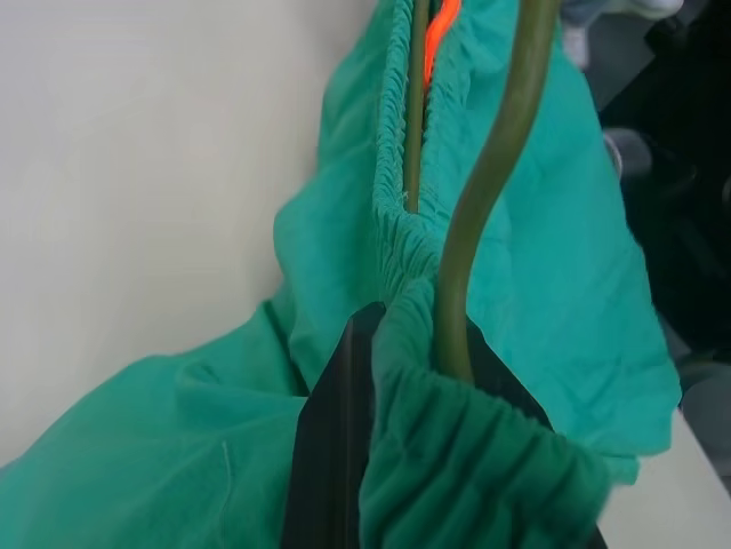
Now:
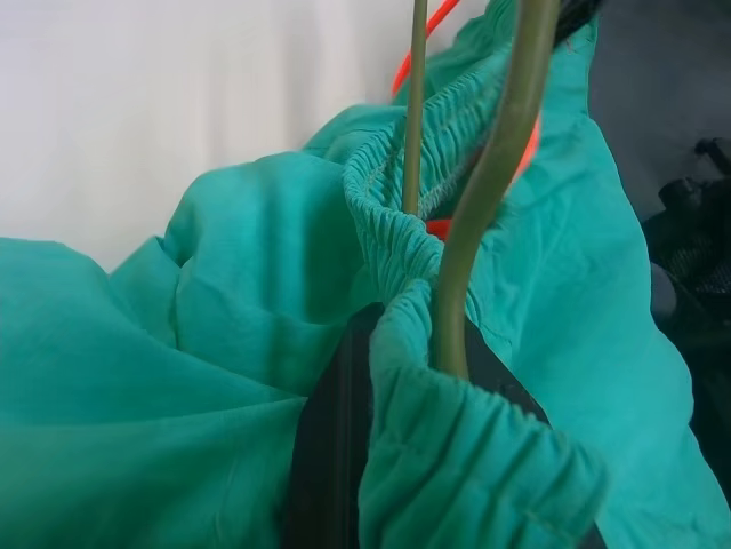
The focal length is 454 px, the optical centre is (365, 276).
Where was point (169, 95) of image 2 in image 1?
[187, 143]
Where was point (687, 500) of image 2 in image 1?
[599, 328]
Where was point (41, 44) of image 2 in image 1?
[95, 135]
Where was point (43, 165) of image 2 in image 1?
[131, 224]
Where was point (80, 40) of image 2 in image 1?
[116, 122]
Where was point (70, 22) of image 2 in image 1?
[104, 110]
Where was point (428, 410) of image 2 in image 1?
moved
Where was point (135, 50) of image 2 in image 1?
[153, 115]
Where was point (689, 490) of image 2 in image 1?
[602, 321]
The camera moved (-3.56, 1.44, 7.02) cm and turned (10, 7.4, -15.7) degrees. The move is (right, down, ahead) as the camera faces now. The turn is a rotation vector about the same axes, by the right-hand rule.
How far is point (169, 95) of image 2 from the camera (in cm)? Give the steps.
In image 1: (187, 143)
Lens distortion: small
Corrected for the turn = (187, 143) rotated by (-10, -7.4, 15.7) degrees = (159, 169)
Parallax in y = 169 − 95 = 74 px
Pixels from centre = 169 − 276 = -107 px
Depth = (focal length × move down − pixels from centre × move ahead) / parallax = (454 × 1.44 − (-107) × 7.02) / 74 = (653.76 − (-751.14)) / 74 = 1404.9 / 74 = 19.0 cm
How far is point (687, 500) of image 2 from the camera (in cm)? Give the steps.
In image 1: (599, 328)
Lens distortion: small
Corrected for the turn = (599, 328) rotated by (-10, -7.4, 15.7) degrees = (506, 459)
Parallax in x = 506 − 687 = -181 px
Pixels from centre = 506 − 365 = 141 px
Depth = (focal length × move right − pixels from centre × move ahead) / parallax = (454 × (-3.56) − 141 × 7.02) / (-181) = (-1616.24 − 989.82) / (-181) = -2606.06 / (-181) = 14.4 cm
